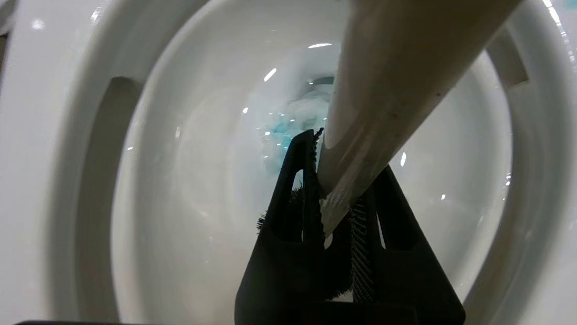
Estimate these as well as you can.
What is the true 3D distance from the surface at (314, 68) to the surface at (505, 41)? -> ~16.7 cm.
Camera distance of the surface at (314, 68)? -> ~32.7 cm.
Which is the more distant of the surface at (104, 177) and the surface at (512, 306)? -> The surface at (104, 177).
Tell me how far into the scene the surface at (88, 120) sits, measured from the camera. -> ~21.2 cm.
